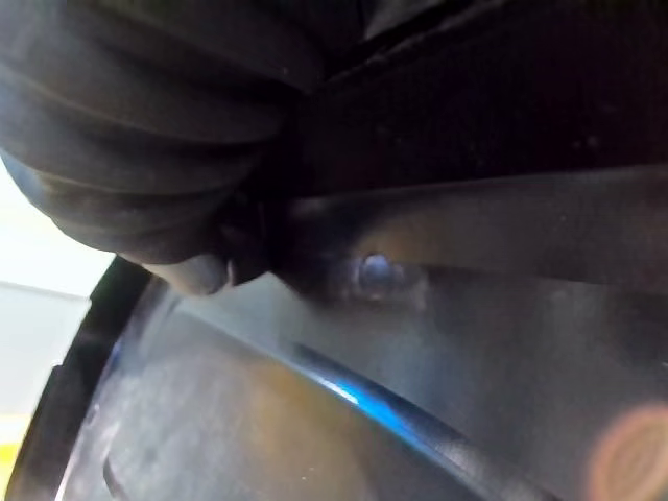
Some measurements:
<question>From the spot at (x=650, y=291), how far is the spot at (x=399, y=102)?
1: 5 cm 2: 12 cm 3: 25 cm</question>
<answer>1</answer>
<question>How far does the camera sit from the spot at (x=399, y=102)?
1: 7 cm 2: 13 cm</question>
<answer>1</answer>
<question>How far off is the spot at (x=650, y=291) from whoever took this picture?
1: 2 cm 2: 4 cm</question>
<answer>2</answer>
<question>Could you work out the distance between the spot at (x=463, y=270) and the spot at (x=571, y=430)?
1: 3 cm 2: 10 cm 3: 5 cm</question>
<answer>1</answer>
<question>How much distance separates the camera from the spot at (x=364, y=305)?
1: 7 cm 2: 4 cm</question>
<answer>1</answer>
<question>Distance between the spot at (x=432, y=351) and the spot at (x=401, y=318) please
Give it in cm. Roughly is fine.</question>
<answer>1 cm</answer>
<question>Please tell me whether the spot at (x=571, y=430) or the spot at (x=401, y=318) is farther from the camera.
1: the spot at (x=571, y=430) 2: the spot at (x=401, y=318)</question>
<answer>2</answer>
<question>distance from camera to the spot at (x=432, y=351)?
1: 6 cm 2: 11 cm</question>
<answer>1</answer>
